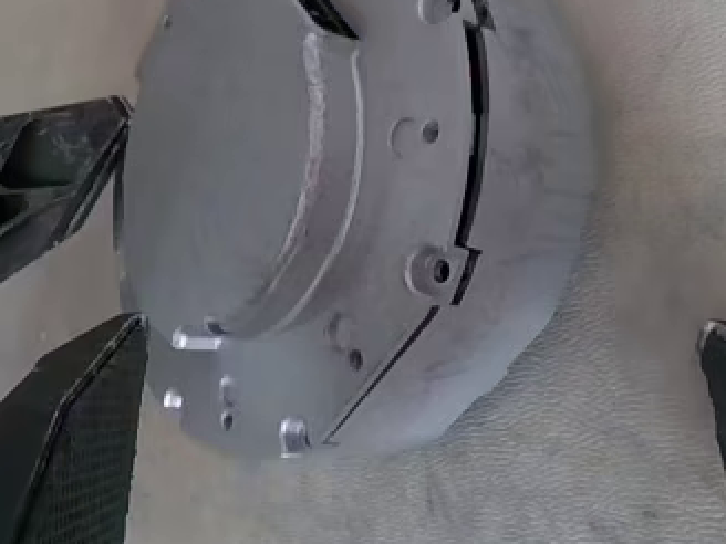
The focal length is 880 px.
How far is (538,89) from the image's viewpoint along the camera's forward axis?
4.43 inches

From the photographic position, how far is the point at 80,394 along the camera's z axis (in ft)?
0.268

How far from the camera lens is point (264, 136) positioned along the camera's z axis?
0.387 feet

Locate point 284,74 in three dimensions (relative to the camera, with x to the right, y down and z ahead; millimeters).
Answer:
(-11, -27, 115)

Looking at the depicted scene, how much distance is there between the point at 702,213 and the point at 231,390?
7.3 centimetres

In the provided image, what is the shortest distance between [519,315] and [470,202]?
21 millimetres

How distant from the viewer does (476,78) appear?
10.2 centimetres

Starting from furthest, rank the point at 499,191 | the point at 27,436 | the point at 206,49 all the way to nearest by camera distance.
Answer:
the point at 206,49
the point at 499,191
the point at 27,436

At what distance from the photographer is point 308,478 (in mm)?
165

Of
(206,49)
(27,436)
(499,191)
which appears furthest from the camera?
(206,49)

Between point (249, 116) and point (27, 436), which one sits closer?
point (27, 436)

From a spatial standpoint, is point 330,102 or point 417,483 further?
point 417,483

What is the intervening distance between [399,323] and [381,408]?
1.3cm

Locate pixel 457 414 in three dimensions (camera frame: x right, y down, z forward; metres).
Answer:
(0.013, 0.020, 0.127)

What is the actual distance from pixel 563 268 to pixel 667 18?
3.9 cm

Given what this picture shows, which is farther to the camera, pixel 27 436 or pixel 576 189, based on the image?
pixel 576 189

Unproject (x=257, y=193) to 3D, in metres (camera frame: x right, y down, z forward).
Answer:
(-0.014, -0.011, 0.119)

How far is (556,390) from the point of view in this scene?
0.130 m

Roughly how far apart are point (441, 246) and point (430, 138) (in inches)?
0.53

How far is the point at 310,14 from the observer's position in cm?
11.4

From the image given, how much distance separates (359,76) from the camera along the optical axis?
113mm

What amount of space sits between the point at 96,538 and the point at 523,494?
0.230 ft

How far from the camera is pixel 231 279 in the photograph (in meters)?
0.123
